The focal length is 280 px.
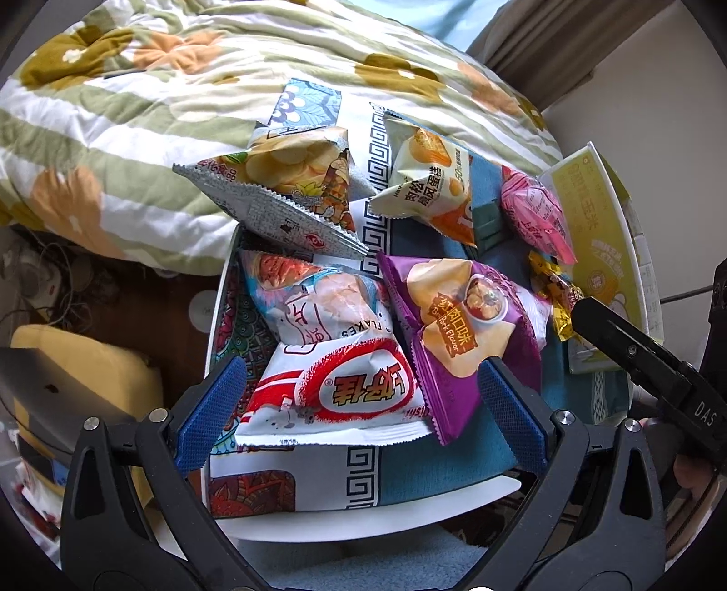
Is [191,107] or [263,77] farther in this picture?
[263,77]

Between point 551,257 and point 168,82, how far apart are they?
76.7cm

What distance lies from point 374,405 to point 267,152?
13.6 cm

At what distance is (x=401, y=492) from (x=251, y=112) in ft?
1.91

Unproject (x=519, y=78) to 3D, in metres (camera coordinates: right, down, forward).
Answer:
(0.815, -1.044, 1.020)

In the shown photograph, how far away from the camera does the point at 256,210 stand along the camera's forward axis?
0.457 feet

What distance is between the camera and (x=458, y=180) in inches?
8.15

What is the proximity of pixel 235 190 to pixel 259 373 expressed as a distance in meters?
0.11

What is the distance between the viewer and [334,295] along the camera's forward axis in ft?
0.43

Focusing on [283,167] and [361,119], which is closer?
[283,167]

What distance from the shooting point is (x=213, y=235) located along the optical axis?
0.38 m

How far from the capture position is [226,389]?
89 mm

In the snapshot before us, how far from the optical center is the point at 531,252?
276 mm

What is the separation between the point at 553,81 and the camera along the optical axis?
919 mm

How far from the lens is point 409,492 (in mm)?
171

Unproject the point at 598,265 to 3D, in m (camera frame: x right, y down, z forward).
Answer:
(0.286, -0.016, 0.253)

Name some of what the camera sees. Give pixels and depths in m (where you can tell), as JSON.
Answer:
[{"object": "yellow cushion", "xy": [82, 368]}, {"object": "silver bag", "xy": [282, 191], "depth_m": 0.139}, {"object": "purple bag", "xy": [455, 328], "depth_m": 0.156}]

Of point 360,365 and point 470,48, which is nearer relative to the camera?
point 360,365
